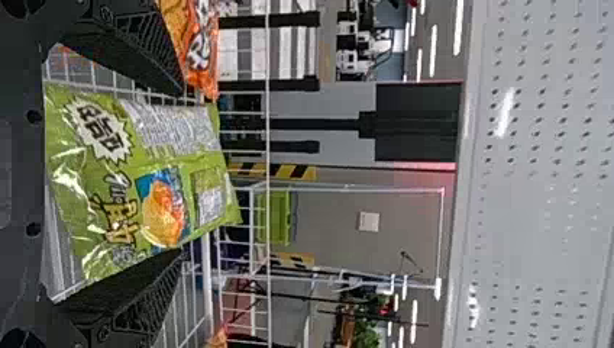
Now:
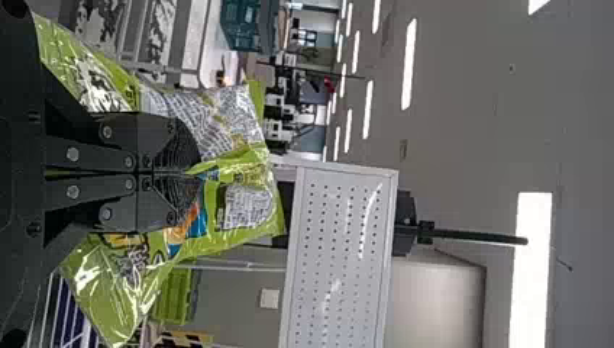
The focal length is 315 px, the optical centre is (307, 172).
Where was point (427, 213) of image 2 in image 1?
hidden
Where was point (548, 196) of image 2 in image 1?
out of view
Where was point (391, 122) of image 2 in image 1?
hidden
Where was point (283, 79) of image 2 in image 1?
[354, 2]
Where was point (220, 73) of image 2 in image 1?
out of view
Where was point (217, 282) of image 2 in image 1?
[314, 206]
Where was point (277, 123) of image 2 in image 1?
[352, 54]
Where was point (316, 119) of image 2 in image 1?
[393, 45]
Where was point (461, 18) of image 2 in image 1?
out of view
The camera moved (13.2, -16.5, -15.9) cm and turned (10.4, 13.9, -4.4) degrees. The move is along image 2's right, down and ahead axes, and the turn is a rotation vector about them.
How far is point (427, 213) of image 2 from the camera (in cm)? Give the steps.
Match in image 1: hidden, so can't triangulate
Depth by eye ≈ 329.1 cm
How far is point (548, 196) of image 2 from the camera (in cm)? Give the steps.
Match in image 1: out of view, so can't triangulate
Depth by eye ≈ 174.7 cm
